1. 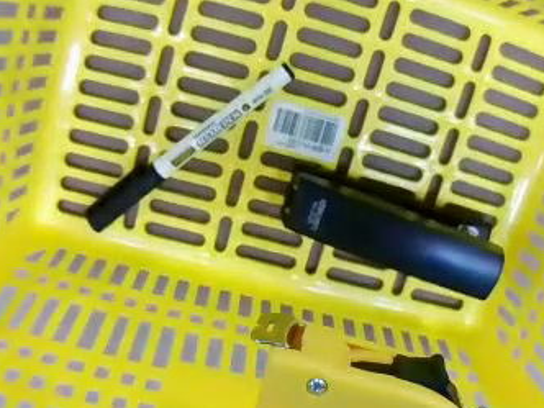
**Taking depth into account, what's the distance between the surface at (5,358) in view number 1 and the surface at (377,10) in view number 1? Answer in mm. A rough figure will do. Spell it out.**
two hundred forty-six millimetres

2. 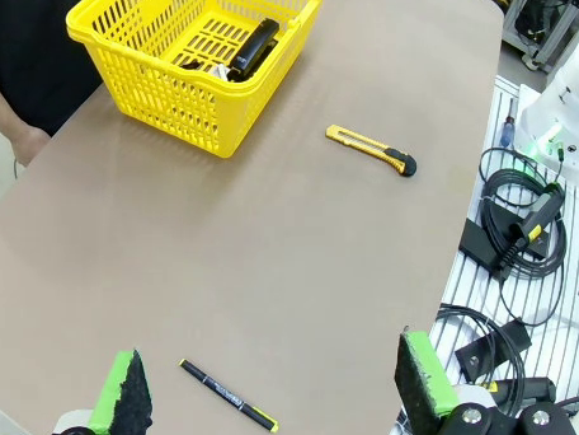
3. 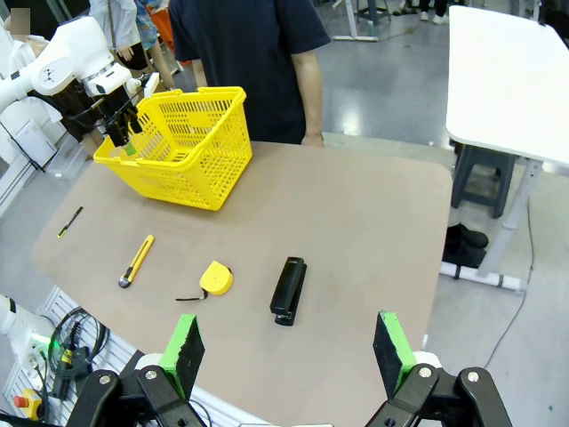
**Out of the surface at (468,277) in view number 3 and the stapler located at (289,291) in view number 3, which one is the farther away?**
the surface at (468,277) in view number 3

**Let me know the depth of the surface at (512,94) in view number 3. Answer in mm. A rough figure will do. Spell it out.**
seven hundred fifty-five millimetres

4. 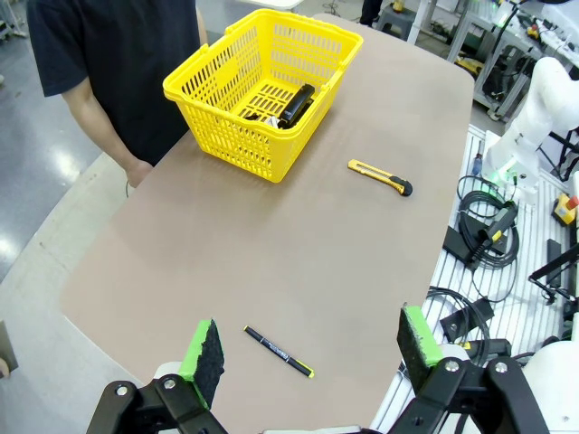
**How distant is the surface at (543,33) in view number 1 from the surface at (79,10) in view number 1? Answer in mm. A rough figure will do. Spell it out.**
two hundred forty-nine millimetres

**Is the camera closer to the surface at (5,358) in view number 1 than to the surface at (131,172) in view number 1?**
yes

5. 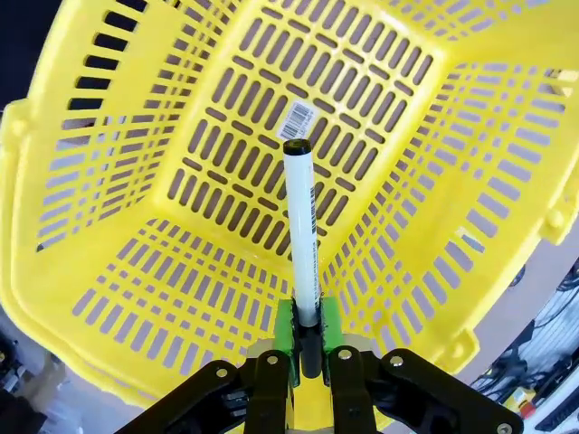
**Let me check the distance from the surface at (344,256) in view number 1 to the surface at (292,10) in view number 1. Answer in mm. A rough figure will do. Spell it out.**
one hundred forty-one millimetres

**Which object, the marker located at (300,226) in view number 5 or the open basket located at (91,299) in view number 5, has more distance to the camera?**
the open basket

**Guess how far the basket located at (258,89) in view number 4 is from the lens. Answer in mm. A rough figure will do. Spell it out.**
seven hundred fifty-eight millimetres

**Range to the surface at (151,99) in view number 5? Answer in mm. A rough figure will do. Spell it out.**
two hundred nine millimetres

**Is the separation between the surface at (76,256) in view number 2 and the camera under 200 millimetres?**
no

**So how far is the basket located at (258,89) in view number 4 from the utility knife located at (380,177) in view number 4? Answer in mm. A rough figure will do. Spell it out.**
three hundred sixty-six millimetres

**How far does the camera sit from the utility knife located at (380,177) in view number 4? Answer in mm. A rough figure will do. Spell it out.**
six hundred fifty-six millimetres

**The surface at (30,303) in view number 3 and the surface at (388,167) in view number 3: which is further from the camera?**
the surface at (30,303) in view number 3

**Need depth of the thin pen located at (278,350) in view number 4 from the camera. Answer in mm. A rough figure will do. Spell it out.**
four hundred eighty-eight millimetres

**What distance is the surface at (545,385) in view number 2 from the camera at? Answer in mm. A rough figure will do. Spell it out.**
six hundred sixty-one millimetres

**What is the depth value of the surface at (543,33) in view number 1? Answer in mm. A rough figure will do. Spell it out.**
two hundred ninety-five millimetres

